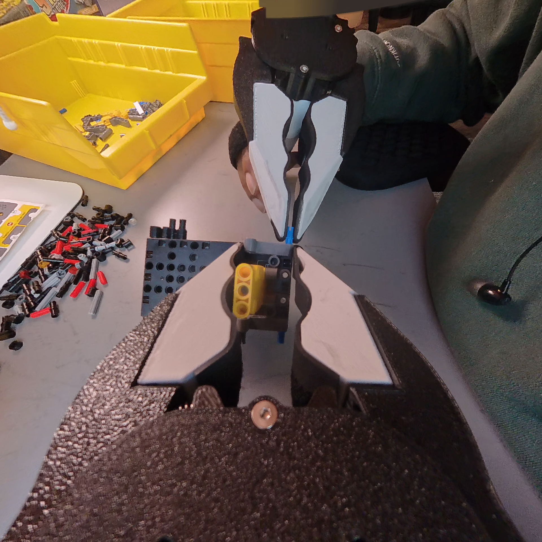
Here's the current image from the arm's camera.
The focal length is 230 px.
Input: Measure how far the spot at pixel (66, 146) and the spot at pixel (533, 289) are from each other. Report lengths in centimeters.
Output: approximately 42.3 centimeters
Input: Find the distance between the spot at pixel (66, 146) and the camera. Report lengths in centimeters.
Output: approximately 24.9 centimeters
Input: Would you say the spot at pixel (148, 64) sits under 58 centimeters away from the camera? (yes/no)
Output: yes
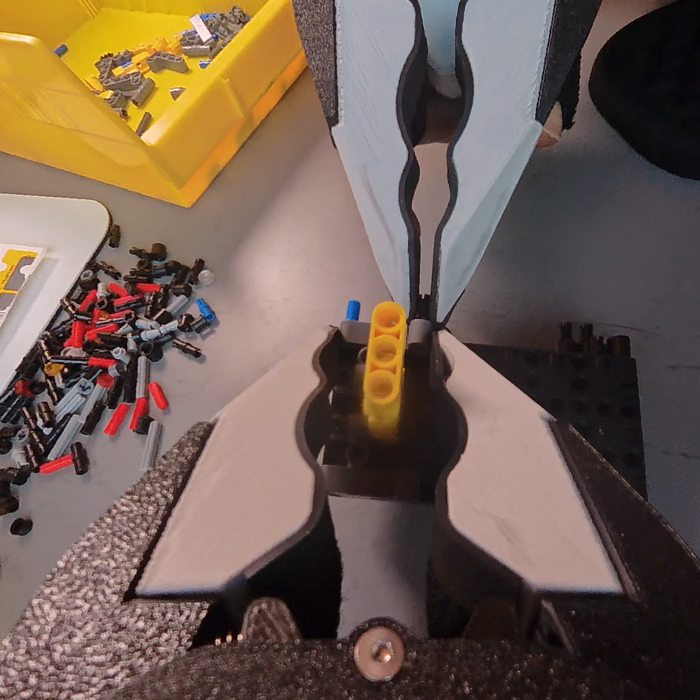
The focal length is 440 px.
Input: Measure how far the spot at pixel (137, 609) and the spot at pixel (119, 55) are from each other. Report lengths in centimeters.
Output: approximately 43.8 centimeters
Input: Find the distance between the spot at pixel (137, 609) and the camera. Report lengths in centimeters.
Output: approximately 6.1 centimeters
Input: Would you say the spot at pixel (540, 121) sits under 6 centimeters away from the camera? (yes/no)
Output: no
